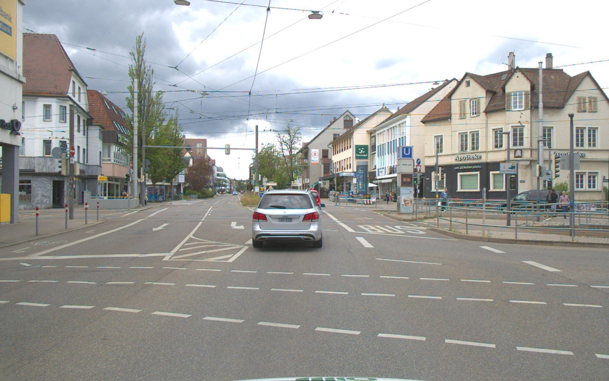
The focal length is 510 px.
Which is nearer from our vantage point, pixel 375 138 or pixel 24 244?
pixel 24 244

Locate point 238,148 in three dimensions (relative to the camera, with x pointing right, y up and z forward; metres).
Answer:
(-7.39, 3.86, 53.00)

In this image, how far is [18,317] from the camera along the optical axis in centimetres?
621

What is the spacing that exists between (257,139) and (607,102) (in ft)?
111

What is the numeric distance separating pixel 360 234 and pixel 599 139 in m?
39.7

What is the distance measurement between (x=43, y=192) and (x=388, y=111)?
50176 millimetres

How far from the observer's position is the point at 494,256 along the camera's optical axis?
12121mm

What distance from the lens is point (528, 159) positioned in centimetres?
4617

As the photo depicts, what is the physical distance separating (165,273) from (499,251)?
8.48m

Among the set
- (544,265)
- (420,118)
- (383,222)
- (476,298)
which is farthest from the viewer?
(420,118)

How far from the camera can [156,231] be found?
1960cm

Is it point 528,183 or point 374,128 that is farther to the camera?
point 374,128

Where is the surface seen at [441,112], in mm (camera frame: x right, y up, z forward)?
(13866, 7554, 54031)

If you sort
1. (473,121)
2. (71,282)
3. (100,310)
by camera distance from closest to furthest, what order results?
(100,310), (71,282), (473,121)

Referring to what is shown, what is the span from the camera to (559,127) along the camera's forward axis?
1850 inches

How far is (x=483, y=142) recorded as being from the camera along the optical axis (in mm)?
49336

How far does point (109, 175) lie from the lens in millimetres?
64874

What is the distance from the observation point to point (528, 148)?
46202mm

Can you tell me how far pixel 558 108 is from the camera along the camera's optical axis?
47.0 metres

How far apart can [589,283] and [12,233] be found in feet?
58.6

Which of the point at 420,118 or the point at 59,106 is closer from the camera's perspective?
the point at 59,106

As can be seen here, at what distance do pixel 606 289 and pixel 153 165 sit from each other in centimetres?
5536

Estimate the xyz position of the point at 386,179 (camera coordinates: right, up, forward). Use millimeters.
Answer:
(10098, 927, 66922)
